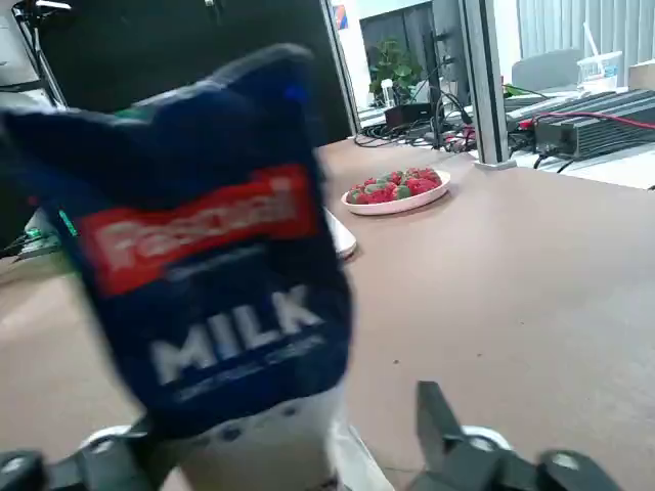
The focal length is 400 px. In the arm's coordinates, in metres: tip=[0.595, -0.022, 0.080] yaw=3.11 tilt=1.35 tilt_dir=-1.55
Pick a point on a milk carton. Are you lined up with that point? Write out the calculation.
Milk carton: pixel (215, 277)
Going straight down, the gripper lands: below the image
Gap right in the image ≈ -0.002 m
Gap up in the image ≈ -0.043 m (measured in the arm's xy plane; from this camera angle, the point appears above the landing spot)
Image right, in the arm's axes = (cos(yaw), sin(yaw)) = (cos(3.11), sin(3.11)) = (-1.000, 0.032)
Image up, in the arm's axes = (-sin(yaw), cos(yaw)) = (-0.032, -1.000)
Move = gap right × image right + gap up × image up = -0.002 × (-1.000, 0.032) + (-0.043) × (-0.032, -1.000) = (0.003, 0.043) m
New position = tip + move = (0.595, -0.022) + (0.003, 0.043) = (0.598, 0.021) m
Length of the move = √(0.003² + 0.043²) = 0.043 m
Lined up (within 0.02 m)? 0.043 ≥ 0.02, so no
